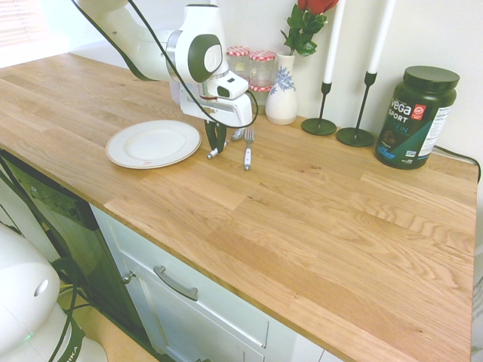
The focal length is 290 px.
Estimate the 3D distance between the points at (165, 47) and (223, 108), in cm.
19.8
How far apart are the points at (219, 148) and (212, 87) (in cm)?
18.3
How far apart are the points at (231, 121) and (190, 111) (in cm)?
12.6
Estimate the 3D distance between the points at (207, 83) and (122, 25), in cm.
20.0
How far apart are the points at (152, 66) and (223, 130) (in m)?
0.240
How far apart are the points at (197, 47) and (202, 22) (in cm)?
6.7
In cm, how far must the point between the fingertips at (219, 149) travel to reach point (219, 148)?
2.0
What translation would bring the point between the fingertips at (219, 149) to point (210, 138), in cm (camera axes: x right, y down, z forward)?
-2.0, -2.7, -2.4
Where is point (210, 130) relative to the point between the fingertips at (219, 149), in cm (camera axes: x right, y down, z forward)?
-2.0, -4.6, -4.0
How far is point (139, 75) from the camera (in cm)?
58.6
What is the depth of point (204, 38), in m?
0.531
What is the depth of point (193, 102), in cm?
72.8
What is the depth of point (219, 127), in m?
0.739
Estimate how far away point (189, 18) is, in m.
0.550
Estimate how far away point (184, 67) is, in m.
0.531
